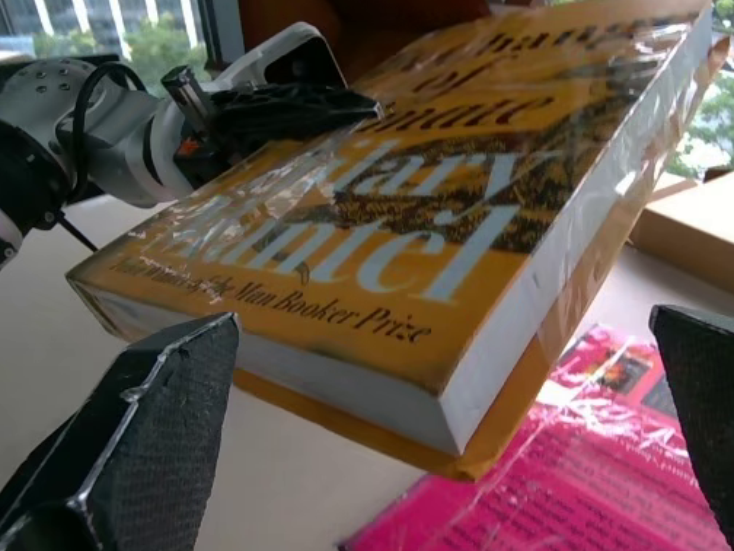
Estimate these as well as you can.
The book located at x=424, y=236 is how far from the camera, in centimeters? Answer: 16.1 cm
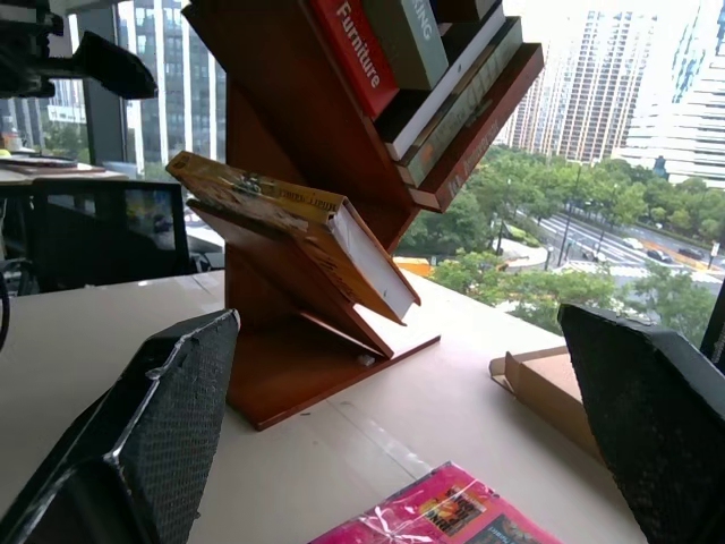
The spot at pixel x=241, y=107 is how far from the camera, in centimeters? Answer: 40.9 cm
